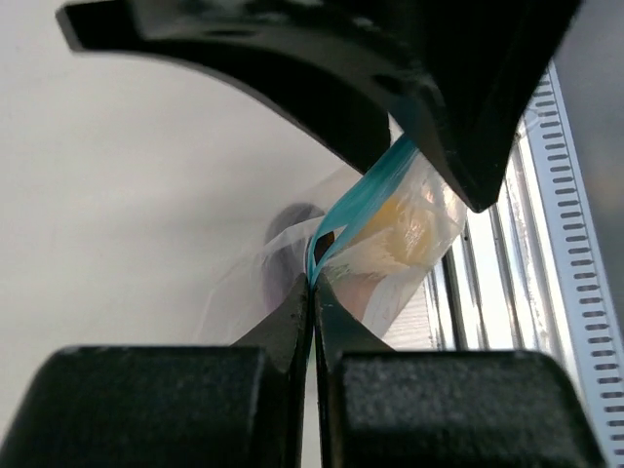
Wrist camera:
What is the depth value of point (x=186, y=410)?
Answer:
3 centimeters
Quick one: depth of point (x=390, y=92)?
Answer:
8 centimeters
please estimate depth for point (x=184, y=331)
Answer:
36 centimeters
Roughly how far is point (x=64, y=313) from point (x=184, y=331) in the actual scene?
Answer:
13 centimeters
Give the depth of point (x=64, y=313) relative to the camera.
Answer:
38 centimeters
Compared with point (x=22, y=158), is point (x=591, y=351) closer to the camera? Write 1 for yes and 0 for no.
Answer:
1
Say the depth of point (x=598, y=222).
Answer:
34 centimeters
